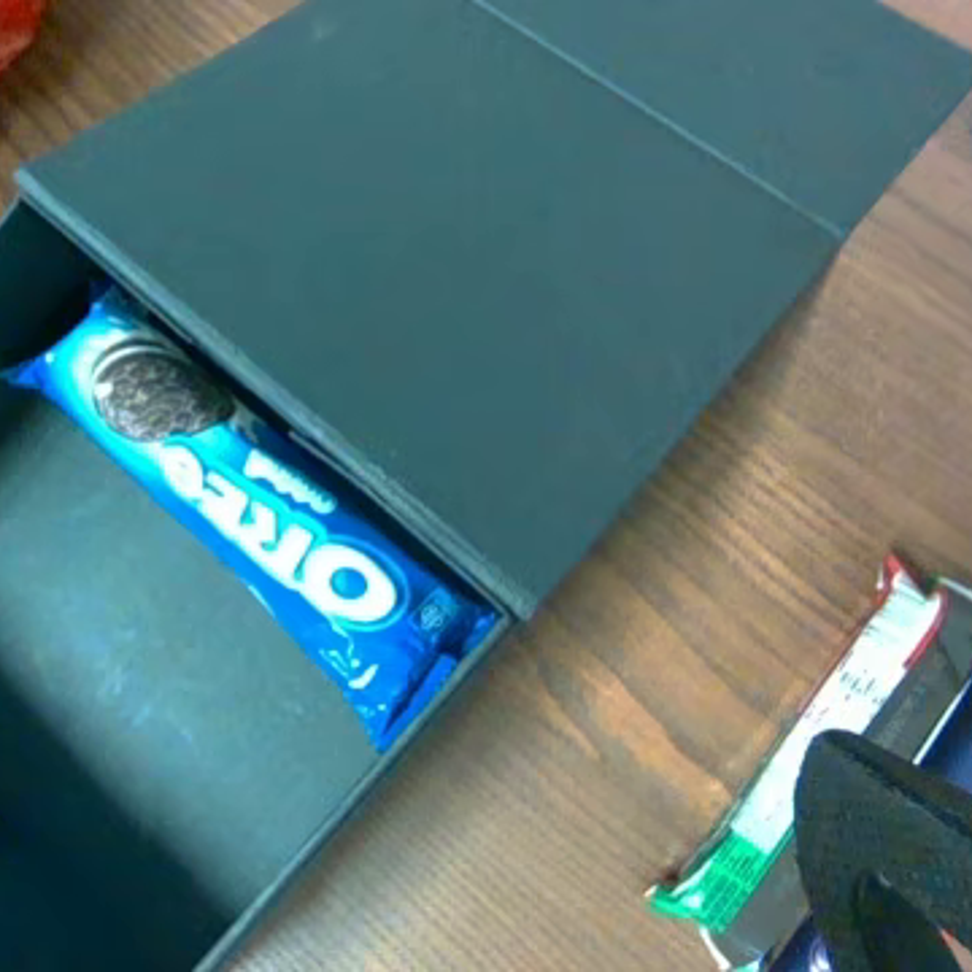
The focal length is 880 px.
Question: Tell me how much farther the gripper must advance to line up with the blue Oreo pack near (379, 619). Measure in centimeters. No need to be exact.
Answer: About 16 centimeters.

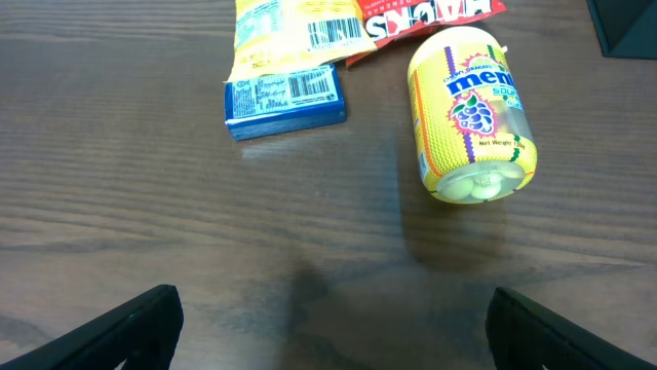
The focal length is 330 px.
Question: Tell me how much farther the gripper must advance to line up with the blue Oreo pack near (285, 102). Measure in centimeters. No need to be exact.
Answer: About 14 centimeters.

